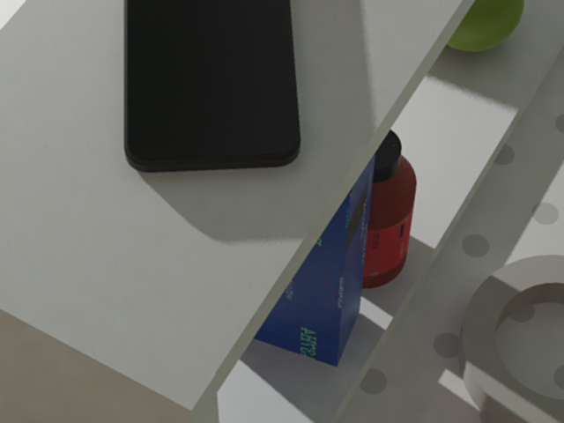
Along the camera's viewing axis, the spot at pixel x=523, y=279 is 87.8 cm out.
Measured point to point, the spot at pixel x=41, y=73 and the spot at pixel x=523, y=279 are 34.8 cm apart.
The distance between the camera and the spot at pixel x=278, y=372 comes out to 85.1 cm.
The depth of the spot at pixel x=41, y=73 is 65.4 cm.
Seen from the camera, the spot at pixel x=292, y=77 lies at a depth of 64.3 cm.
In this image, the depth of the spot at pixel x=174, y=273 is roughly 59.9 cm.
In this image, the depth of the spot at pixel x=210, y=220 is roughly 61.3 cm.
